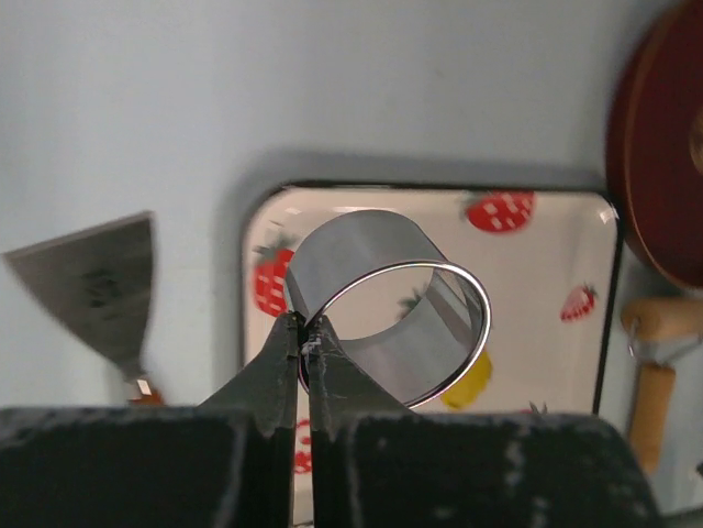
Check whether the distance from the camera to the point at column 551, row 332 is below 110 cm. yes
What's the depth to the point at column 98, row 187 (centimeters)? Close to 27.8 cm.
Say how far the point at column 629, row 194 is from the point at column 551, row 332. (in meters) Somewhere around 0.139 m.
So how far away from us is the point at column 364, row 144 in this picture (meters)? It's about 0.347 m away.
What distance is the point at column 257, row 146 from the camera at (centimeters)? That's 31.5 cm.
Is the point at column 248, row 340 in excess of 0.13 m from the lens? yes
